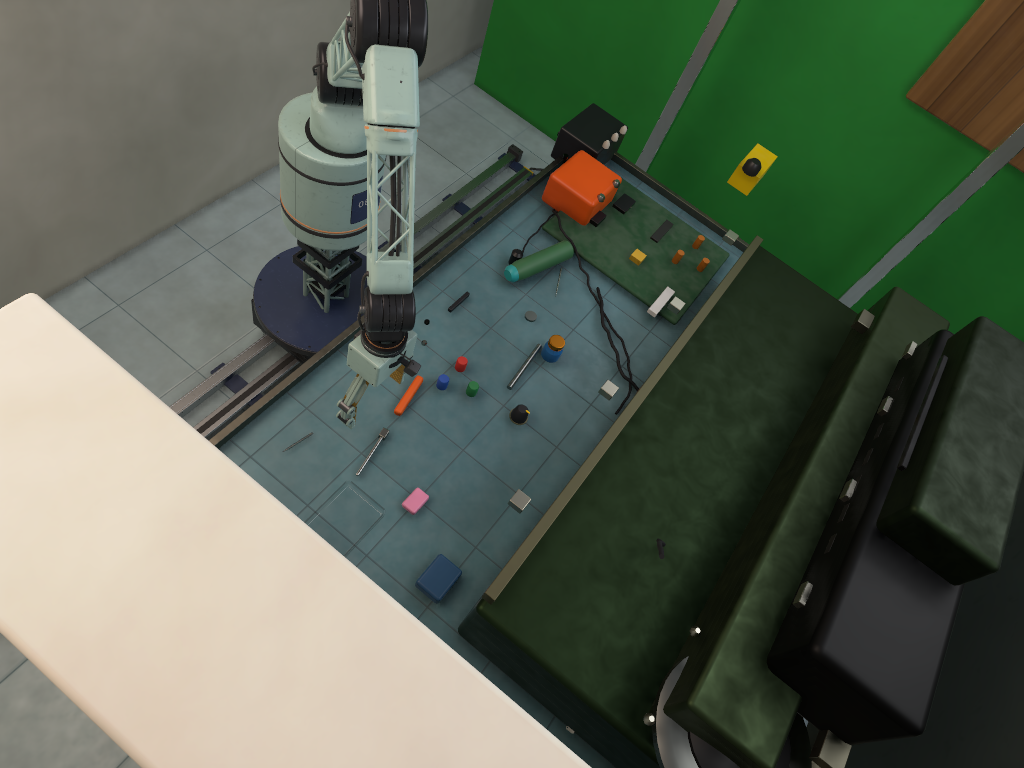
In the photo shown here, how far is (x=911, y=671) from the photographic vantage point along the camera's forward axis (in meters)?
1.162

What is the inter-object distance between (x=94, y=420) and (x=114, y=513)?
11.5cm

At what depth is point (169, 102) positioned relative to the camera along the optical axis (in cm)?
239.5

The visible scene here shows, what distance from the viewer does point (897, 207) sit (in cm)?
288.3

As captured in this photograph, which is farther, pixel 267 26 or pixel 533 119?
pixel 533 119

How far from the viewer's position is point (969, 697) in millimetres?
1829

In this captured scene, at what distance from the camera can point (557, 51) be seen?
3.346 metres

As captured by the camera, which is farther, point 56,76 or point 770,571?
point 56,76

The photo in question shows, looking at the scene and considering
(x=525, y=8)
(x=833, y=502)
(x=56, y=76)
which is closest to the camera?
(x=833, y=502)

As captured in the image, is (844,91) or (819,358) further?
(844,91)

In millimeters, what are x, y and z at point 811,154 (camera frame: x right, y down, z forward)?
(1271, -974, 2952)

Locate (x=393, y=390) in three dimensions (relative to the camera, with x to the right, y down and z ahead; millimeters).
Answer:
(-309, 17, 1813)

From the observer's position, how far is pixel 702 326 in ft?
6.254

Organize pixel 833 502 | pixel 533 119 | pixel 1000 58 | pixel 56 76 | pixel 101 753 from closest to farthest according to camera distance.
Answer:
1. pixel 833 502
2. pixel 101 753
3. pixel 56 76
4. pixel 1000 58
5. pixel 533 119

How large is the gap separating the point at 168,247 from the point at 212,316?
0.374 meters

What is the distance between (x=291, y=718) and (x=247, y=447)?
3.474 ft

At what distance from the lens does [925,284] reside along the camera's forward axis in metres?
3.016

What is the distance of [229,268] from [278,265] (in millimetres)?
375

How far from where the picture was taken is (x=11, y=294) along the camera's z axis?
236.2cm

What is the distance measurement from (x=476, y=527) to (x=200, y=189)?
1973 millimetres

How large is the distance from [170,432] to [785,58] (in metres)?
2.824

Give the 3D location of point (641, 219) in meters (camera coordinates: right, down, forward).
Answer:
(0.441, -0.560, 2.369)

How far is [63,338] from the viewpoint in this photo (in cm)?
81.3
